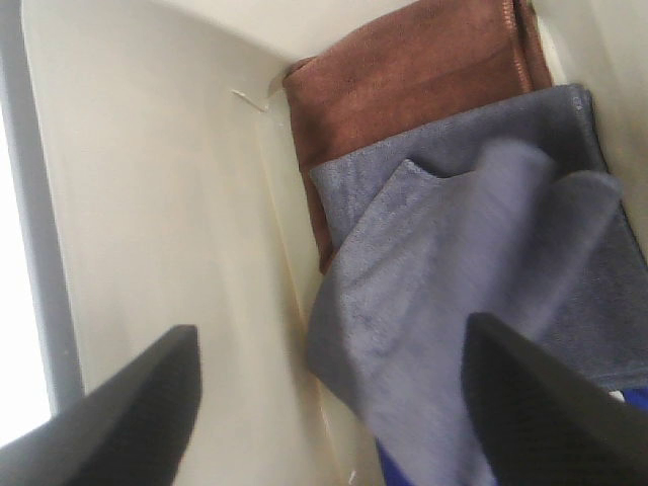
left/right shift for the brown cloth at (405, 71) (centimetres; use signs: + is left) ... -6
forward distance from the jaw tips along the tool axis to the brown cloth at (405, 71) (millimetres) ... 249
